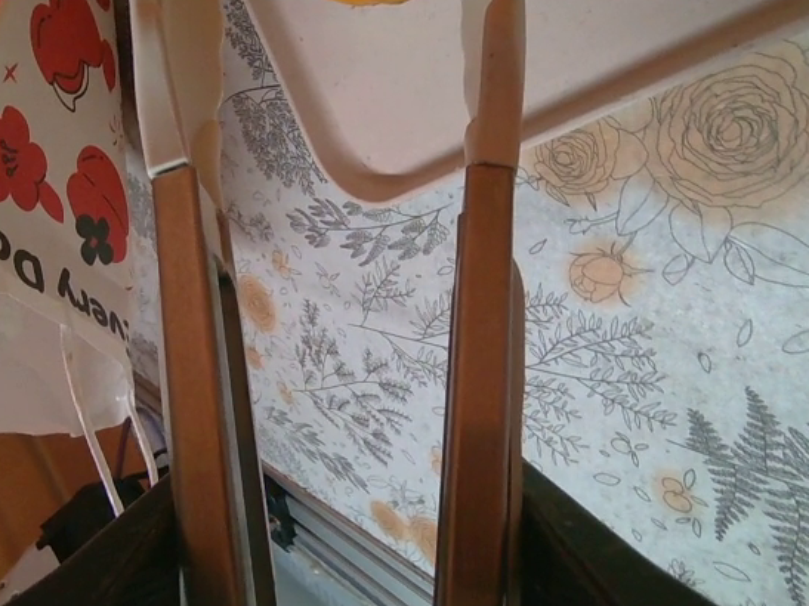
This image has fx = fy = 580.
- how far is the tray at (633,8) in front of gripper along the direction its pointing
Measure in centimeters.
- 8.7 cm.
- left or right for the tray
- Right.
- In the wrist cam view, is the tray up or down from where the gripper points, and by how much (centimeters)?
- Up by 7.1 cm.
